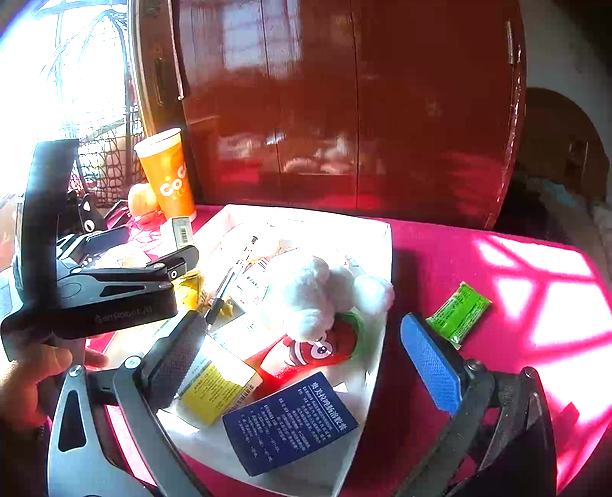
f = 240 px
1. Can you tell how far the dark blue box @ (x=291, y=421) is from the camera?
12.1 cm
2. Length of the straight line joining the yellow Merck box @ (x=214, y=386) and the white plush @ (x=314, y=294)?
10.0 cm
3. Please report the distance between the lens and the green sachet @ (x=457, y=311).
21.0 cm
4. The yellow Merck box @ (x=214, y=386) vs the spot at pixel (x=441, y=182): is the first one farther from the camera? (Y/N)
N
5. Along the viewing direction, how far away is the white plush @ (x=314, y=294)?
16.1 cm
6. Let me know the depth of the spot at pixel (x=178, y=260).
14.6 cm
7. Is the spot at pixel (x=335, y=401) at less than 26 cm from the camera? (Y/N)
Y
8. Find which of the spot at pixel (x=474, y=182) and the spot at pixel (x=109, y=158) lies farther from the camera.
the spot at pixel (x=109, y=158)
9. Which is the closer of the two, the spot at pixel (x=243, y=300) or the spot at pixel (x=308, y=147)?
the spot at pixel (x=243, y=300)
